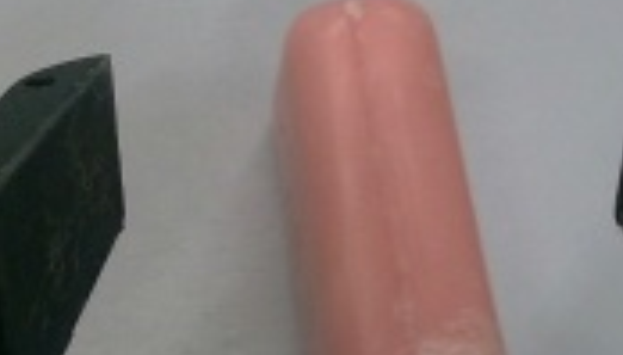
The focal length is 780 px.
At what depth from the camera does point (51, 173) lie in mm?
86

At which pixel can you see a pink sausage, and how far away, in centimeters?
(388, 213), 13.2 centimeters

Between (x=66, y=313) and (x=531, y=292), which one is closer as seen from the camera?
(x=66, y=313)

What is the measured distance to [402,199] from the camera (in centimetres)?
13.2

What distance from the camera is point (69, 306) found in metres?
0.09

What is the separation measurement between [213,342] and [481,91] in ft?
0.30

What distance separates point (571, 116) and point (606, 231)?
0.03 meters

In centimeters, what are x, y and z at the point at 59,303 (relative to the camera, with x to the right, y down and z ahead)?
(-2.8, 1.4, 8.8)

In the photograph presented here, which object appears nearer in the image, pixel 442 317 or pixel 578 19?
pixel 442 317

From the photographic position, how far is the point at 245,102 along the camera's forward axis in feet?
0.63

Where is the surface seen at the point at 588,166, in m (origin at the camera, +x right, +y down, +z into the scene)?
(0.071, -0.003, 0.197)

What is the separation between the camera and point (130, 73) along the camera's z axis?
7.52 inches

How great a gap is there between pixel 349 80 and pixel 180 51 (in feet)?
0.23

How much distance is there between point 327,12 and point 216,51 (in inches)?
2.31

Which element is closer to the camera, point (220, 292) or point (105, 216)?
point (105, 216)

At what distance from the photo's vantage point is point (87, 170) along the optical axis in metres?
0.10

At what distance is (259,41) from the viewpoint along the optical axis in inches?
7.76

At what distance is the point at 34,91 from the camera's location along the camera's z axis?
0.10 metres
